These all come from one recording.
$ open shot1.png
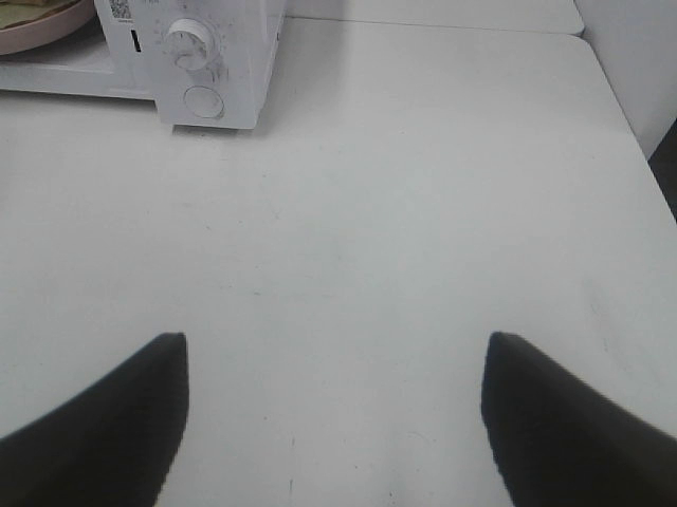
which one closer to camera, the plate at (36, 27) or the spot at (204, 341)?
the spot at (204, 341)
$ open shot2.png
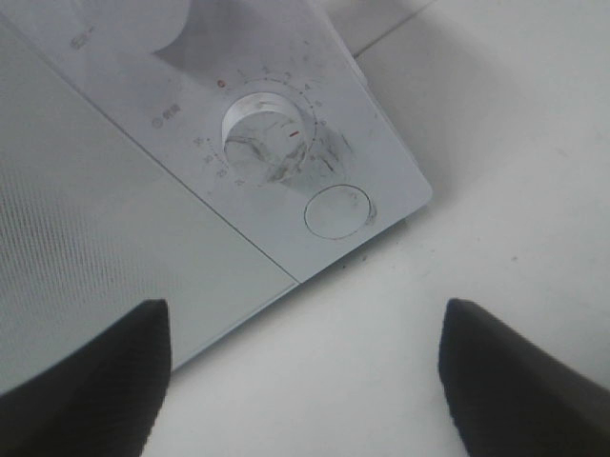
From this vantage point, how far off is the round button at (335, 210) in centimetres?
roughly 25.0 centimetres
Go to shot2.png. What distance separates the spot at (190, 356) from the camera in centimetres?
roughly 30.3 centimetres
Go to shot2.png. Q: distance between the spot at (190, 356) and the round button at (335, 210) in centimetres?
roughly 13.9 centimetres
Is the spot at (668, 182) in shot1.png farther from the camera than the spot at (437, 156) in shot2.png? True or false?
true
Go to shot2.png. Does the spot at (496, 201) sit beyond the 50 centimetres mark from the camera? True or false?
false
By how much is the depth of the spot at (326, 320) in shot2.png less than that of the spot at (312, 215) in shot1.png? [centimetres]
19.7 centimetres
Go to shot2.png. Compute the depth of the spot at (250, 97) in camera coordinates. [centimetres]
roughly 20.2 centimetres
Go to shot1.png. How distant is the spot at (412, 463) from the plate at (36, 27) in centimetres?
roughly 49.9 centimetres
